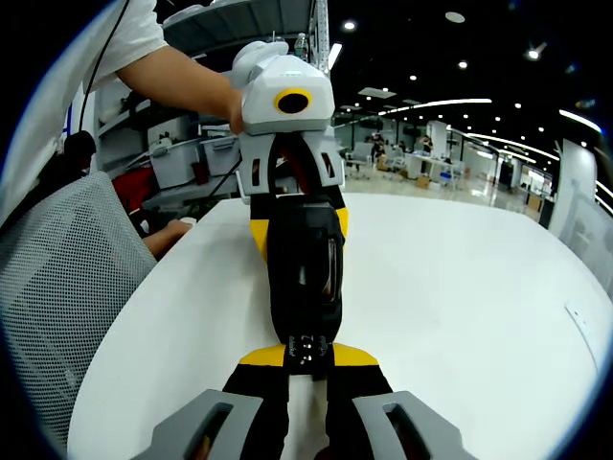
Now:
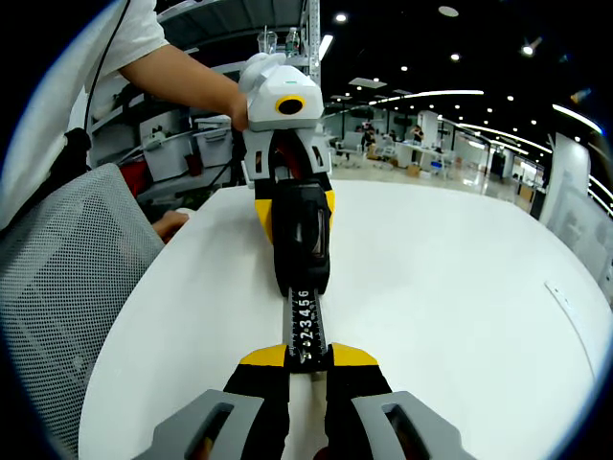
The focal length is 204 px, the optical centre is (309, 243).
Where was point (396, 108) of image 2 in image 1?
[405, 119]
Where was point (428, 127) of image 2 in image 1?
[437, 138]
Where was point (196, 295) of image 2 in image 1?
[183, 327]
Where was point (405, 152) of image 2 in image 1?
[415, 163]
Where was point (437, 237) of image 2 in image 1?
[457, 259]
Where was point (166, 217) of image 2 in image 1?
[169, 225]
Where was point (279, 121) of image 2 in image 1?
[280, 122]
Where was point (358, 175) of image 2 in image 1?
[368, 187]
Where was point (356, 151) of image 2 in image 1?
[366, 162]
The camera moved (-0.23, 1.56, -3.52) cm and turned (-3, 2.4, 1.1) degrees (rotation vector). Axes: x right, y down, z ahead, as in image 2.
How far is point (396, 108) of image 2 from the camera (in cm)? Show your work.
Same point in image 1: (405, 119)
Lens distortion: too large to triangulate
Depth by eye ≈ 458.4 cm
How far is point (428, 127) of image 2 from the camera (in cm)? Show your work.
Same point in image 1: (437, 138)
Lens distortion: too large to triangulate
Depth by eye ≈ 417.5 cm
